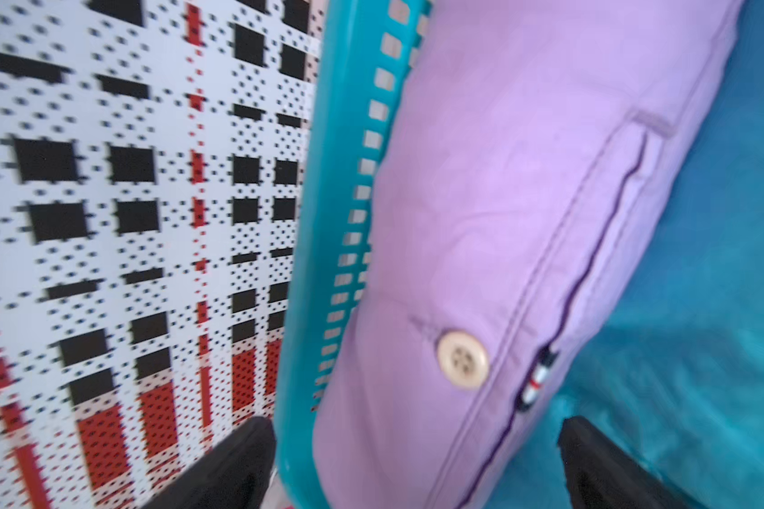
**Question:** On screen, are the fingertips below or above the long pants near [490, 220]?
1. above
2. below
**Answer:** 2. below

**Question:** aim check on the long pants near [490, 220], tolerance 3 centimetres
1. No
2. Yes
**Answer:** 1. No

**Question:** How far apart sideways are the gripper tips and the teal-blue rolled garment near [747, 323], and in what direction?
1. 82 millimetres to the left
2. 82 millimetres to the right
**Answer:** 2. 82 millimetres to the right

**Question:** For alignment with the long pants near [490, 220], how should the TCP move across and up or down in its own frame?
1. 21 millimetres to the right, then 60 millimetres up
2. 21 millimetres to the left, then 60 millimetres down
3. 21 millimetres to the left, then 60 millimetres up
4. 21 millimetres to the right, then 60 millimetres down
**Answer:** 1. 21 millimetres to the right, then 60 millimetres up

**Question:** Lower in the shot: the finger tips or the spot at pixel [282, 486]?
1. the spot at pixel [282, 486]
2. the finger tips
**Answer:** 1. the spot at pixel [282, 486]

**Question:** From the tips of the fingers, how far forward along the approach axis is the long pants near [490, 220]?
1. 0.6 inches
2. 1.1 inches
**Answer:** 1. 0.6 inches

